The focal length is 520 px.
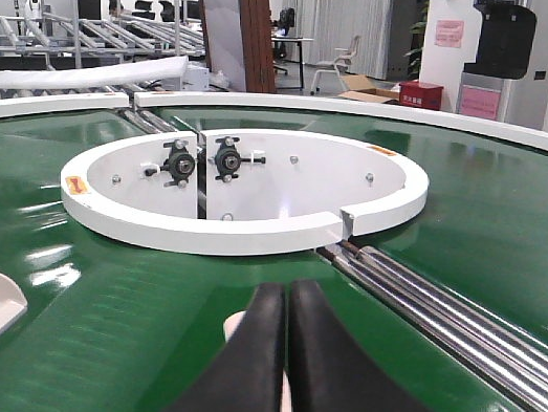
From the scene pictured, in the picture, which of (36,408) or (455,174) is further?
(455,174)

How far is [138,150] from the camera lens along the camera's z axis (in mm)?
1048

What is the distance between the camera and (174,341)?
512 mm

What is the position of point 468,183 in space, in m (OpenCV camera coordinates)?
(0.392, -0.045, 1.039)

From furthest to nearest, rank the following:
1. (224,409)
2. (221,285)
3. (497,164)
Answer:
(497,164) → (221,285) → (224,409)

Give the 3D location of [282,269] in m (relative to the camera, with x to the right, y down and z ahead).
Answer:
(0.011, 0.080, 0.654)

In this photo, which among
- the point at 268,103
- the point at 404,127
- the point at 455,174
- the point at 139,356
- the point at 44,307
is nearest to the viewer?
the point at 139,356

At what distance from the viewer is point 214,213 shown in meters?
1.223

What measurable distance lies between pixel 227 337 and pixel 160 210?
0.698 metres

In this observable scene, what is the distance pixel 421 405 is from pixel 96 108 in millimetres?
1579

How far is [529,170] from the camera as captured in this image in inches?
45.01

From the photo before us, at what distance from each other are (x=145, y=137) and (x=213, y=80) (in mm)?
1231

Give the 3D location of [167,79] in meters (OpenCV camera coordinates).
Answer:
(-0.418, -0.498, 2.026)

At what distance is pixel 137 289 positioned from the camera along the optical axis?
1.953ft

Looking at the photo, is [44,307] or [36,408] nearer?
[36,408]

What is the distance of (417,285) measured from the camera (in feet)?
2.100

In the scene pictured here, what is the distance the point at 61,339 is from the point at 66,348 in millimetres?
16

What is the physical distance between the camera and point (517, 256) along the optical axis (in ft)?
2.396

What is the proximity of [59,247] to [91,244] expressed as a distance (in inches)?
1.56

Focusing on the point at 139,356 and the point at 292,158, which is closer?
the point at 139,356

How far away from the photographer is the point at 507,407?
17.64 inches

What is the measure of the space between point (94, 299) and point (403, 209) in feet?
1.498

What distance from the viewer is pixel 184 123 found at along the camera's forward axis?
56.52 inches
